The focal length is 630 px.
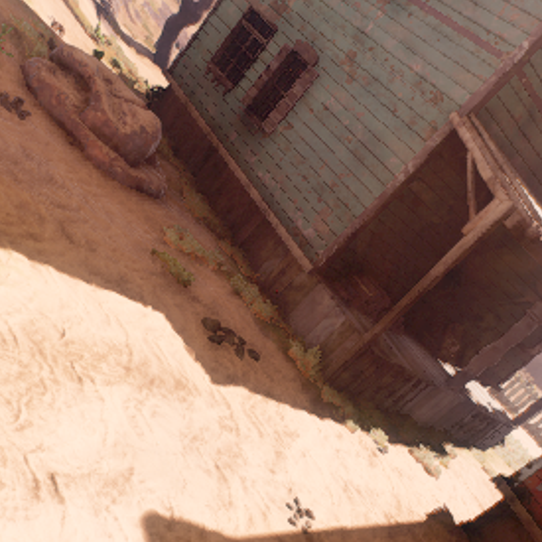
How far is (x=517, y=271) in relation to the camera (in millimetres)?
13501

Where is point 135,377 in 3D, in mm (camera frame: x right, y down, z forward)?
(-1312, 1035, 5878)

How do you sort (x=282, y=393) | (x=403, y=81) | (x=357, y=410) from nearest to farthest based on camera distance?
(x=282, y=393) → (x=357, y=410) → (x=403, y=81)

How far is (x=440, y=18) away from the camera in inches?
446

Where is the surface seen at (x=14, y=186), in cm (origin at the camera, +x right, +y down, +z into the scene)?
(-311, -98, 766)

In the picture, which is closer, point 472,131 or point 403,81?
point 472,131

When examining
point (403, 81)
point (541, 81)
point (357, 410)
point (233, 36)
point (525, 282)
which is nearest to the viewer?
point (357, 410)

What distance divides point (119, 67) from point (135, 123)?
7.65m

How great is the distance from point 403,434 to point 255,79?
25.9ft

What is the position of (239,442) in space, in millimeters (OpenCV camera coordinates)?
(-334, 1814, 6408)

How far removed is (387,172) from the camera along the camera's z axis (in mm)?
10824

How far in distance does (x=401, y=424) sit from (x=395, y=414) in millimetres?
202

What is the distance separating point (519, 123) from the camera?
35.7 feet

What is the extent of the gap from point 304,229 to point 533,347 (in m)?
7.14

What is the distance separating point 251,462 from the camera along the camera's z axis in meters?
6.23

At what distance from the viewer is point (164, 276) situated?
8743 mm

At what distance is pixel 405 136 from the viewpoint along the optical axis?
35.6ft

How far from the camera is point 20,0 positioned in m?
13.5

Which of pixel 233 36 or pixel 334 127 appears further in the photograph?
pixel 233 36

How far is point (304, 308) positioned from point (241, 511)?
18.6 feet

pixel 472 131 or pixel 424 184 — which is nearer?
pixel 472 131

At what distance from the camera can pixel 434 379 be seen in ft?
36.8

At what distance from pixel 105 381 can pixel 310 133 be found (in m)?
7.95
